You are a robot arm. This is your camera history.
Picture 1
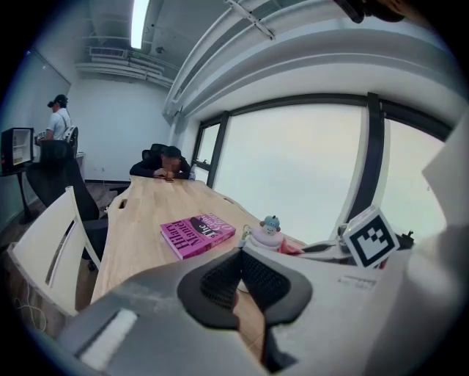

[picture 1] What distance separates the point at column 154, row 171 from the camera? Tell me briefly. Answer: Roughly 0.94 meters from the viewpoint.
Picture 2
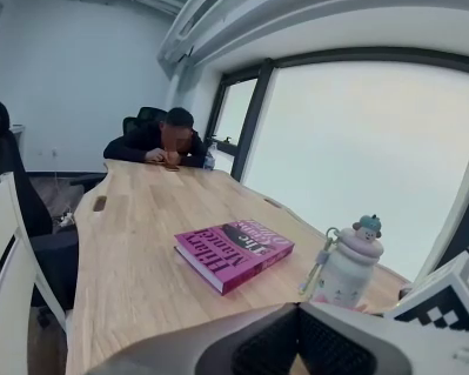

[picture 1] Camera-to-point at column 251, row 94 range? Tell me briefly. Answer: Close to 0.90 meters.
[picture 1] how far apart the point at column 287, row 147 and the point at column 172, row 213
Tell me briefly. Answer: Roughly 0.99 meters.
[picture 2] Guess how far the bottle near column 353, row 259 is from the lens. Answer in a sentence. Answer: The camera is 0.17 meters from the bottle near column 353, row 259.
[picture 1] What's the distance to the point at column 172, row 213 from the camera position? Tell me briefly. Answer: About 0.47 meters.
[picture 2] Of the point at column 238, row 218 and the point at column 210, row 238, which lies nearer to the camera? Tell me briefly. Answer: That would be the point at column 210, row 238.
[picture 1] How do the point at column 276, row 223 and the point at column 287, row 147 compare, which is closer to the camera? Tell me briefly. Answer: That's the point at column 276, row 223.
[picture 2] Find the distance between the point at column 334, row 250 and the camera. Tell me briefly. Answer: That's 0.20 meters.
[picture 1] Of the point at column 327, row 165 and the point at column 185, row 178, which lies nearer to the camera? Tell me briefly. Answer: the point at column 327, row 165
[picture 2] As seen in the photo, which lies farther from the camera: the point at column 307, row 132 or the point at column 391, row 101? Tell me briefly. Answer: Farther: the point at column 307, row 132
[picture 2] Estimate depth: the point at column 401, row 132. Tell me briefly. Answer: 0.62 meters or so.
